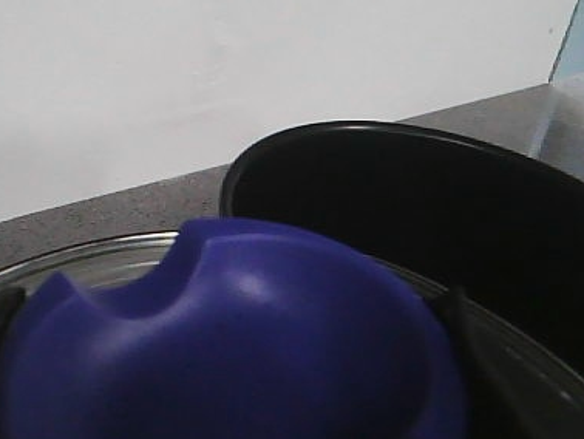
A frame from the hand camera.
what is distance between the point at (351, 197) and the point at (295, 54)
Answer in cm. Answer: About 21.8 cm, straight-line.
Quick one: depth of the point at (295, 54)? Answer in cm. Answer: I'd say 55.2 cm.
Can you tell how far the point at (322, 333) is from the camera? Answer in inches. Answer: About 3.6 in.
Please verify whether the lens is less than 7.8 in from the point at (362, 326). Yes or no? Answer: Yes.
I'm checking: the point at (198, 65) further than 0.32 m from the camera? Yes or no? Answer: Yes.
